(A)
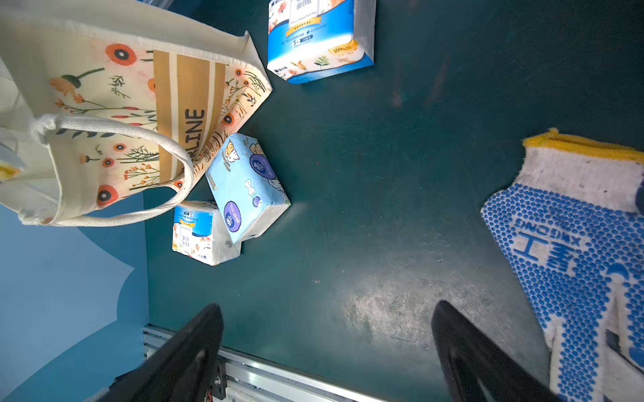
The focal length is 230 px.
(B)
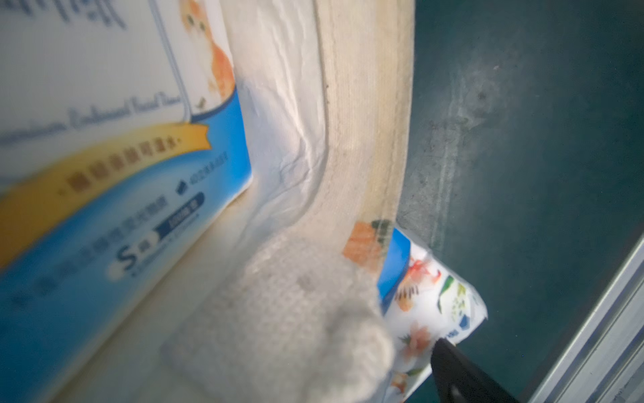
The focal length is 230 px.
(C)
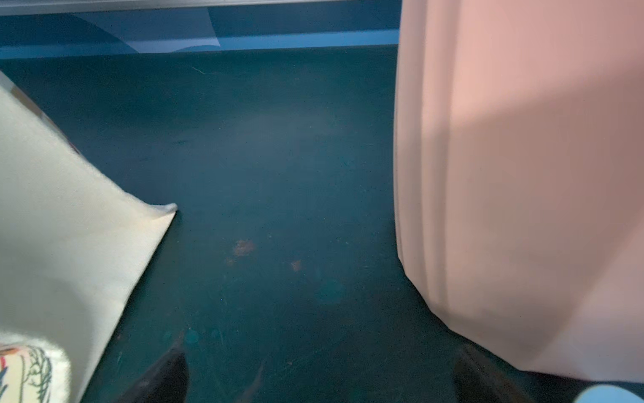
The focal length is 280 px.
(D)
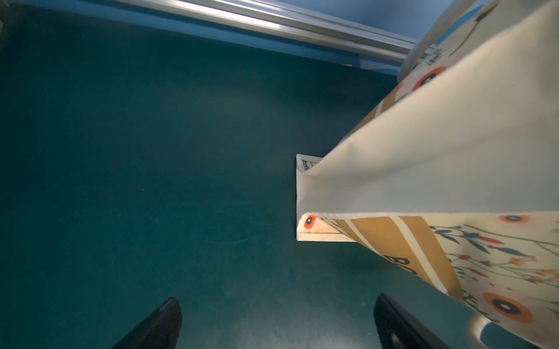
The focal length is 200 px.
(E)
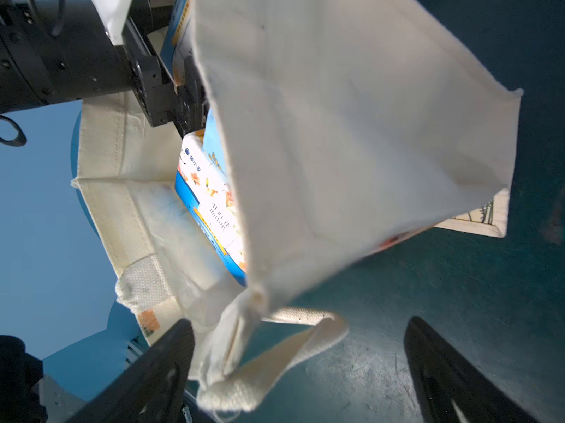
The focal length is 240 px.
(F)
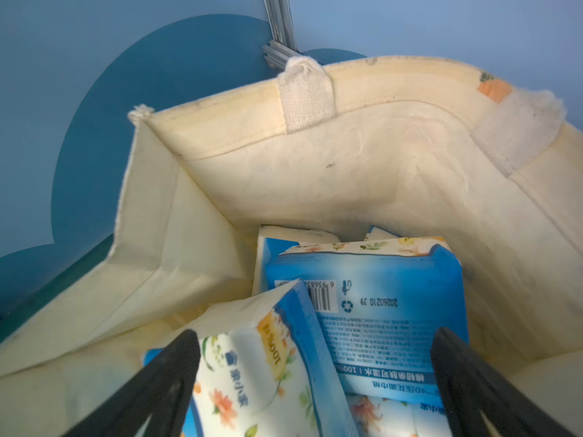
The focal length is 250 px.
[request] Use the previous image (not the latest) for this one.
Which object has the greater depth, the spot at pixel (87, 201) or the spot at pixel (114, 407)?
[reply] The spot at pixel (87, 201)
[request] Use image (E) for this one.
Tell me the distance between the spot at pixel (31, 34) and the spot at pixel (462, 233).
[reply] 377 mm
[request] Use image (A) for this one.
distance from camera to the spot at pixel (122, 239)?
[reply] 659 mm
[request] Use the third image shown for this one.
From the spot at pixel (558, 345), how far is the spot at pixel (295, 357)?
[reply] 128 mm
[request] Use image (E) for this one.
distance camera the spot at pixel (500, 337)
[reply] 223 mm
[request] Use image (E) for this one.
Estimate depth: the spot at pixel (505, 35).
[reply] 243 mm
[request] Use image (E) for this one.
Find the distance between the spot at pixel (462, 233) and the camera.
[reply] 249 mm
